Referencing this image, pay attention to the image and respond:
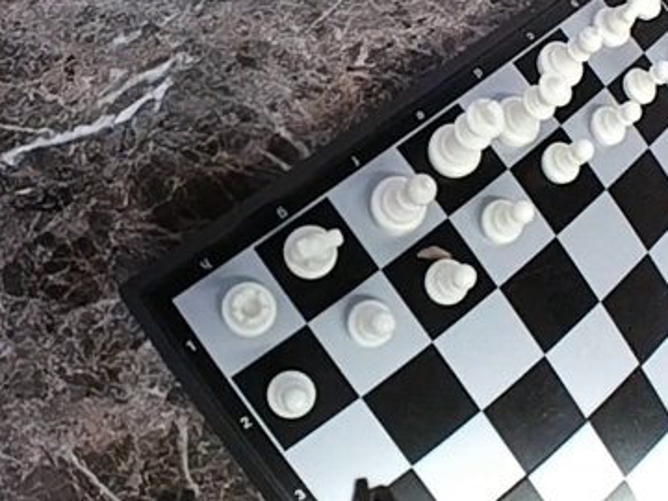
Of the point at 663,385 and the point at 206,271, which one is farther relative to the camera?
the point at 663,385

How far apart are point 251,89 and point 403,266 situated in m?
0.090

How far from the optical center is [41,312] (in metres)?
0.218

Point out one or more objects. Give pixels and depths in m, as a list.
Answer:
- board (555, 364): 0.228 m

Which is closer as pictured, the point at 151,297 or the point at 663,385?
the point at 151,297

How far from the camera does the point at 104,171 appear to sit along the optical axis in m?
0.228

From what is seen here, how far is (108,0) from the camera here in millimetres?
237

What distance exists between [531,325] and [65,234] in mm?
176

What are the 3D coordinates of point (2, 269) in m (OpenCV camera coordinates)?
(-0.124, 0.010, 0.217)

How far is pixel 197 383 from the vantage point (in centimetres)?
20.9

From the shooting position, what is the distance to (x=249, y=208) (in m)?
0.218

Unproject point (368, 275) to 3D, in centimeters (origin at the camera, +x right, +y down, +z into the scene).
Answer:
(1.2, 0.9, 22.1)

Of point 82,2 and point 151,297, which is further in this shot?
point 82,2

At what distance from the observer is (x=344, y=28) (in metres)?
0.251

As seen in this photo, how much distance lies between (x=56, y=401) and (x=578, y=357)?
19.4 cm

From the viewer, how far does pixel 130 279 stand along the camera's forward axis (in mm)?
211

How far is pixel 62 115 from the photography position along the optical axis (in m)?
0.228
